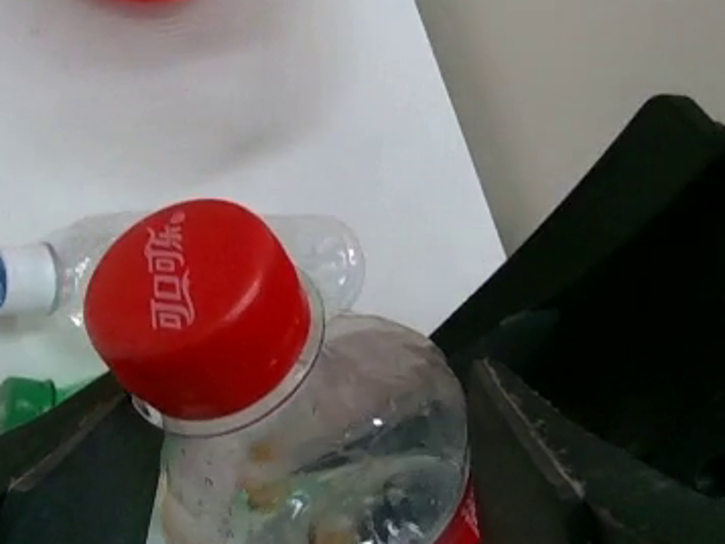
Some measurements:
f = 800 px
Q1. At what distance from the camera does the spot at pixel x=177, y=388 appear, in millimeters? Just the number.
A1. 116

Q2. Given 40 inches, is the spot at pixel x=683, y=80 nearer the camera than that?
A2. yes

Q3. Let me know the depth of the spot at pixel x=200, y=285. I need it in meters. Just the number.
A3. 0.114

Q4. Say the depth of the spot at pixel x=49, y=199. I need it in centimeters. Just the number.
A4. 39.0

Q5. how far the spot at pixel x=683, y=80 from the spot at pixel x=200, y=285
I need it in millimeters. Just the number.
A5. 647

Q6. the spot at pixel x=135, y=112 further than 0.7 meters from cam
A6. no

